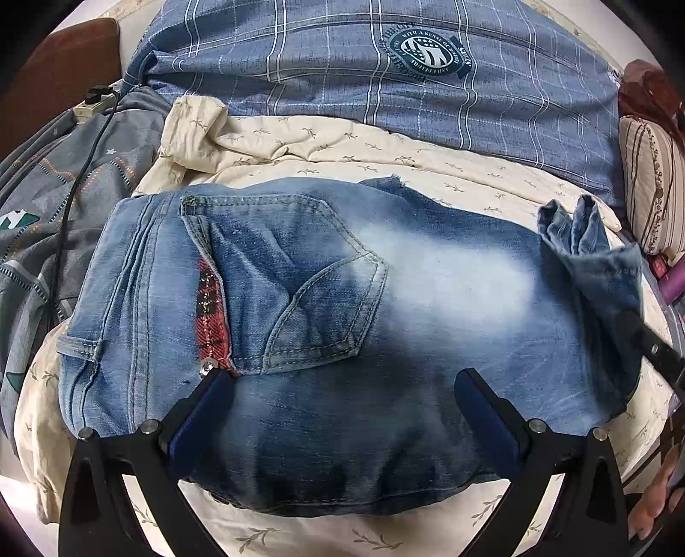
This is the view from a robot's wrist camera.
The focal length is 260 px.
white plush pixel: No white plush in this image
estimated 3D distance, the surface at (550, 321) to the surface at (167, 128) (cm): 42.6
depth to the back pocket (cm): 13.7
